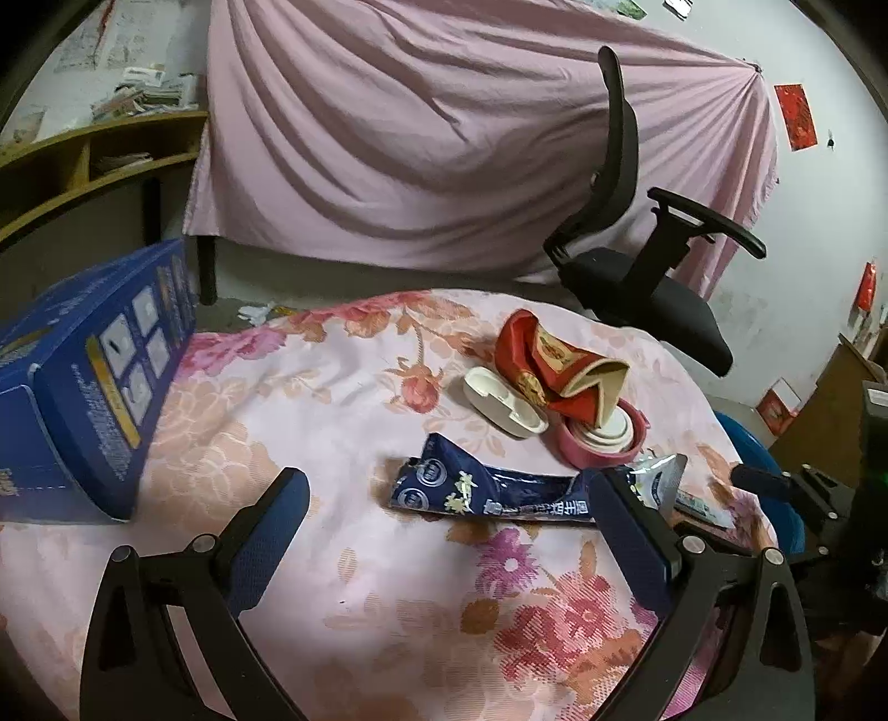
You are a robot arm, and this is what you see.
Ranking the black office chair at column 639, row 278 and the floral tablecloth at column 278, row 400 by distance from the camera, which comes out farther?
black office chair
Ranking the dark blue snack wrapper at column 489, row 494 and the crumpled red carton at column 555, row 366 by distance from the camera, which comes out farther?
crumpled red carton
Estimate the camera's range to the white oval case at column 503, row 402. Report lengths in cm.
20.0
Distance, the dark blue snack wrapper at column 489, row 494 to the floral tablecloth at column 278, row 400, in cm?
11.9
